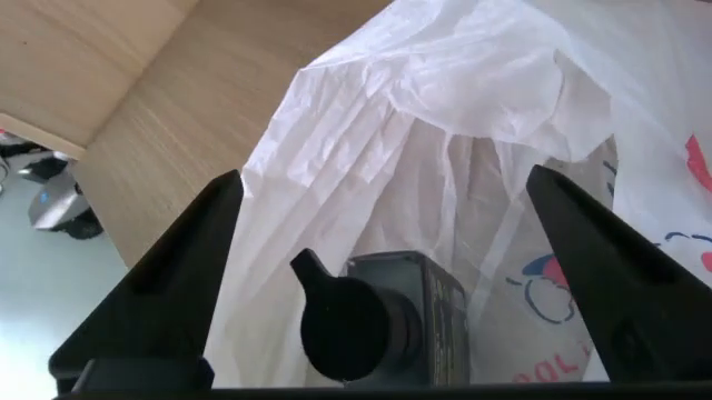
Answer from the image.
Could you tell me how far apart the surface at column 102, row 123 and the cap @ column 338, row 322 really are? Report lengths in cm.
51.6

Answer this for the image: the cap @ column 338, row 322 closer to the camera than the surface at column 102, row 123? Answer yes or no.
Yes.

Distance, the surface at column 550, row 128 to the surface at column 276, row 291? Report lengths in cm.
19.7

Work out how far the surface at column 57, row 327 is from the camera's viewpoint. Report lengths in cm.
148.8

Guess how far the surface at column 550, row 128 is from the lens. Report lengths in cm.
20.1

